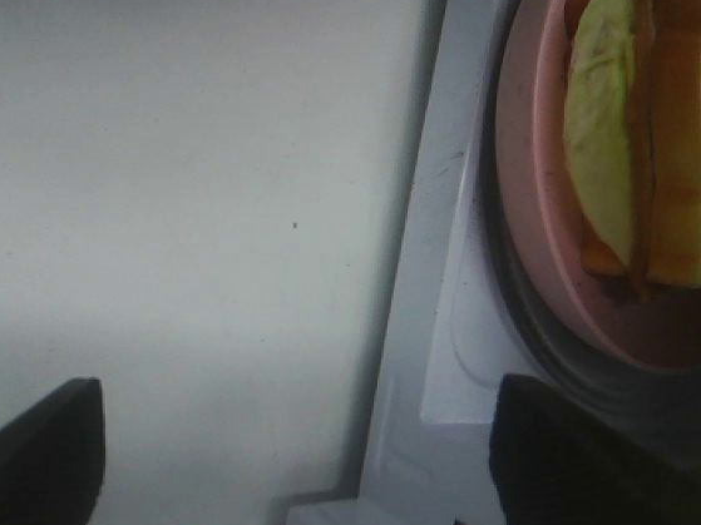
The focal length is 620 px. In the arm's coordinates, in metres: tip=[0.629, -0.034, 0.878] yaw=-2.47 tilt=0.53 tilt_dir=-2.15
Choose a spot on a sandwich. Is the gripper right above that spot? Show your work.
Sandwich: pixel (615, 122)
Where the gripper would land: (122, 280)
Offset right in the picture: about 0.183 m
Offset up in the picture: about 0.059 m
Picture right, in the arm's axes = (cos(yaw), sin(yaw)) = (cos(-2.47), sin(-2.47)) = (-0.783, -0.622)
Picture up, in the arm's axes = (-sin(yaw), cos(yaw)) = (0.622, -0.783)
Move = offset right * picture right + offset up * picture up = 0.183 * (-0.783, -0.622) + 0.059 * (0.622, -0.783) = (-0.107, -0.160) m
Target = tip + move = (0.629, -0.034) + (-0.107, -0.160) = (0.522, -0.194) m
Length of the move = sqrt((-0.107)^2 + (-0.160)^2) = 0.192 m
Lined up (within 0.02 m)? 0.192 >= 0.02, so no
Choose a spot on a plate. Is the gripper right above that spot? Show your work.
Plate: pixel (524, 144)
Where the gripper would land: (122, 280)
Offset right in the picture: about 0.122 m
Offset up in the picture: about 0.050 m
Picture right, in the arm's axes = (cos(yaw), sin(yaw)) = (cos(-2.47), sin(-2.47)) = (-0.783, -0.622)
Picture up, in the arm's axes = (-sin(yaw), cos(yaw)) = (0.622, -0.783)
Move = offset right * picture right + offset up * picture up = 0.122 * (-0.783, -0.622) + 0.050 * (0.622, -0.783) = (-0.064, -0.115) m
Target = tip + move = (0.629, -0.034) + (-0.064, -0.115) = (0.565, -0.149) m
Length of the move = sqrt((-0.064)^2 + (-0.115)^2) = 0.132 m
Lined up (within 0.02 m)? 0.132 >= 0.02, so no
